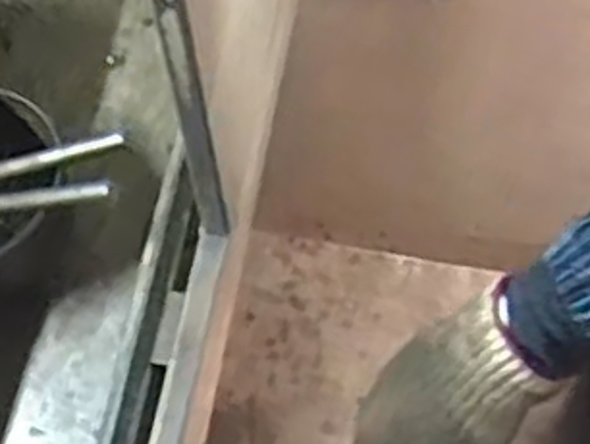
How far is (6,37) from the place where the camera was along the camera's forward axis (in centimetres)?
108.7

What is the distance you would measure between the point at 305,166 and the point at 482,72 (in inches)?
18.04

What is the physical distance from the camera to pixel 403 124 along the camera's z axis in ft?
6.337

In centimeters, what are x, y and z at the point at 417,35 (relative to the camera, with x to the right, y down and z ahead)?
(23.3, -35.4, 208.1)

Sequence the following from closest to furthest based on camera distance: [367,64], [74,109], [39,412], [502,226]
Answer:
[39,412]
[74,109]
[502,226]
[367,64]

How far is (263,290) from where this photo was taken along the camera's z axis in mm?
1663

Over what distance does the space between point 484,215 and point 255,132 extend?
93.9 cm

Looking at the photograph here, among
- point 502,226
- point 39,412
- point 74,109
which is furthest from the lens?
point 502,226

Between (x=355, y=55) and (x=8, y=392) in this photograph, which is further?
(x=355, y=55)

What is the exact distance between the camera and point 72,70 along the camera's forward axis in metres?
1.066

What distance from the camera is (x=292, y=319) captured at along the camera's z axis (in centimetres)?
164.4

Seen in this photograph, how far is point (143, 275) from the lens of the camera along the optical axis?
2.919 feet

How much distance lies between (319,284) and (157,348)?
32.36 inches

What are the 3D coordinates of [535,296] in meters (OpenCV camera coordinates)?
(0.107, 0.033, 0.493)

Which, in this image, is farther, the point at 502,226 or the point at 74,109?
the point at 502,226

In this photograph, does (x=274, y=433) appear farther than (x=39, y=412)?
Yes

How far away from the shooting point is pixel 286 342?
1623 mm

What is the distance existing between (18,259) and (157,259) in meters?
0.138

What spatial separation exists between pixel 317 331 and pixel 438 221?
0.292m

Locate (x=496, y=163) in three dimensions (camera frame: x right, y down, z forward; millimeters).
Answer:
(346, -101, 1892)

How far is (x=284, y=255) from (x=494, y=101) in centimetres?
55.0

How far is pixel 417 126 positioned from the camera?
1.931m

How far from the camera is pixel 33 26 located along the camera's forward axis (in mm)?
1095
